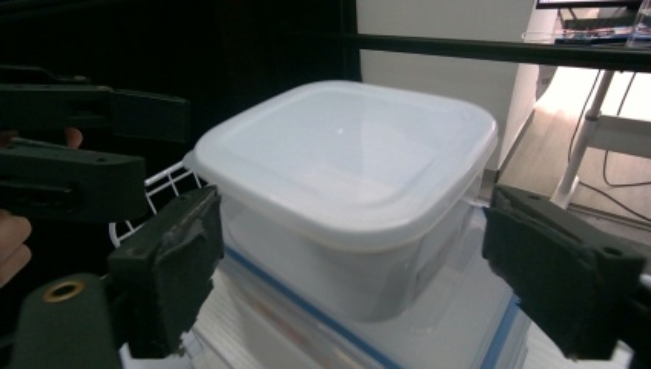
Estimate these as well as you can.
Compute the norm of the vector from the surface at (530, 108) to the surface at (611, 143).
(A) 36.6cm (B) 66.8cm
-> B
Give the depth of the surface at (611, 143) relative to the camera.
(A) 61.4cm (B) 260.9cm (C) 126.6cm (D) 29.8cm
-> C
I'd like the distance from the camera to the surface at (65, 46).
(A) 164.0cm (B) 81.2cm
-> B
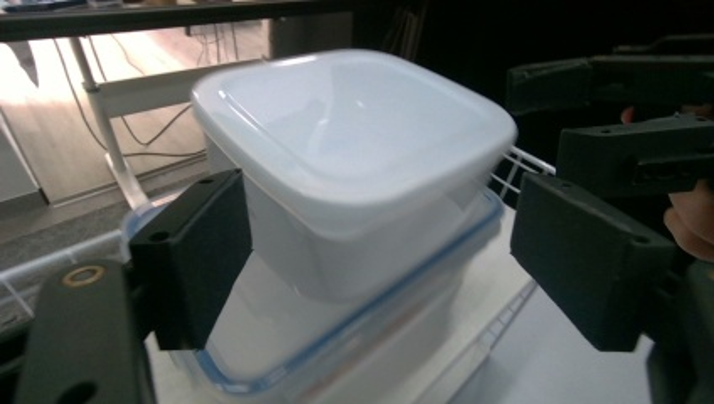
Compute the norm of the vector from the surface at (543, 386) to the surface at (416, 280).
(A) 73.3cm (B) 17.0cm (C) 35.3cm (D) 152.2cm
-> C
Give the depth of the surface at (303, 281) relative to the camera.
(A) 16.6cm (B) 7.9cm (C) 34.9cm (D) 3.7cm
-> A
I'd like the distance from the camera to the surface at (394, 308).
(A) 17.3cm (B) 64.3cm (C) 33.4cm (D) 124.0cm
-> A
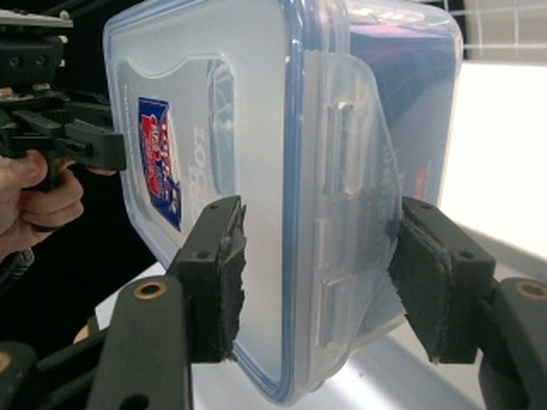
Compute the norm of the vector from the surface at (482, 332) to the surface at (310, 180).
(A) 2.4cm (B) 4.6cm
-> B
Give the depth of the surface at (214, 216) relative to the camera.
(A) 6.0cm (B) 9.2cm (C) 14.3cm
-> B
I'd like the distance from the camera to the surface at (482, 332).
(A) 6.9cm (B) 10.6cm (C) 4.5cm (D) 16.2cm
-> A
